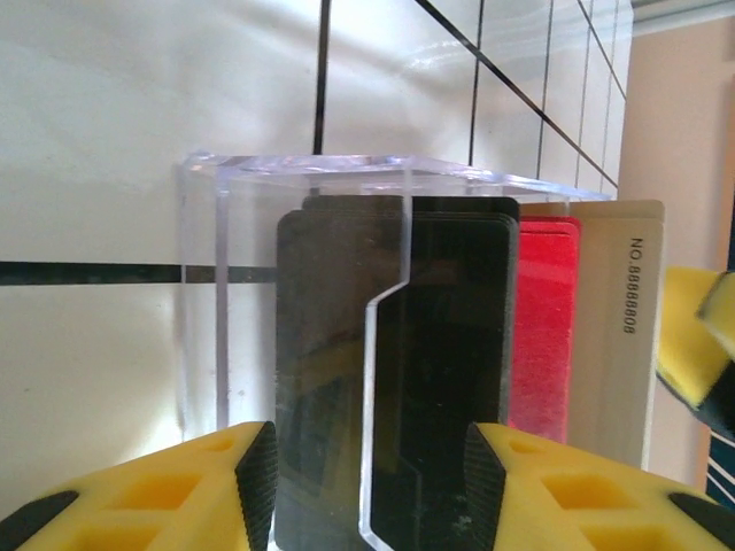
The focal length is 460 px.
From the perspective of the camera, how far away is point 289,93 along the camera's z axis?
119 mm

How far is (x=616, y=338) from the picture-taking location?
0.141 meters

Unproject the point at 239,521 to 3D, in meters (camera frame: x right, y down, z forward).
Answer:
(-0.020, 0.038, 0.071)

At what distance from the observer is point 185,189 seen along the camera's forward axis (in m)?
0.098

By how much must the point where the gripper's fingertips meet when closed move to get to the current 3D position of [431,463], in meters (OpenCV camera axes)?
(0.014, 0.008, 0.010)

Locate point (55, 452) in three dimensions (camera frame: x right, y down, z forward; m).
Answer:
(-0.056, 0.032, 0.082)

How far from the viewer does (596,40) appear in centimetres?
38.3

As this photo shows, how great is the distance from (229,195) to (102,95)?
0.032 metres

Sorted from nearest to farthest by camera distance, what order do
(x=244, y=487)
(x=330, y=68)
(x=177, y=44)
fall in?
(x=244, y=487), (x=177, y=44), (x=330, y=68)

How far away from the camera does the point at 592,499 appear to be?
0.229ft

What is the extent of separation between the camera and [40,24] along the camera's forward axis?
0.245ft

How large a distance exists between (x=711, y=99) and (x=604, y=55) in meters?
0.210

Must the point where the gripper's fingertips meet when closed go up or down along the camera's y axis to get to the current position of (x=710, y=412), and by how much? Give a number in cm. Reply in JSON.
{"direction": "down", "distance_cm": 1.9}

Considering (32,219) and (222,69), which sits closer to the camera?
(32,219)

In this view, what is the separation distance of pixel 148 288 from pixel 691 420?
0.619 metres

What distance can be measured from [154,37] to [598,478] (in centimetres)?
11.2

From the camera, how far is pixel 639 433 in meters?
0.140

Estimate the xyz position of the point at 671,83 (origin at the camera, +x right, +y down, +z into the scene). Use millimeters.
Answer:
(369, -235, 542)

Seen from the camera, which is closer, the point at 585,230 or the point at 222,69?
the point at 222,69

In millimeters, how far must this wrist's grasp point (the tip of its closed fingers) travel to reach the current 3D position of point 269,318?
44

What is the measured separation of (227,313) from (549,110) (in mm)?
269

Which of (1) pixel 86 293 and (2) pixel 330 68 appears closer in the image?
(1) pixel 86 293

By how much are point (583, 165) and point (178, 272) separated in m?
0.376

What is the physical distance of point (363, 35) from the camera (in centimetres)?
14.0

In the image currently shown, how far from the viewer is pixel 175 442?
3.96 inches

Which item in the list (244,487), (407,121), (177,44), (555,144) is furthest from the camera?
(555,144)

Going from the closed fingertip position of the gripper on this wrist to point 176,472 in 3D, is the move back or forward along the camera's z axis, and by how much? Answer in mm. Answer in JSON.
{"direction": "back", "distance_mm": 23}
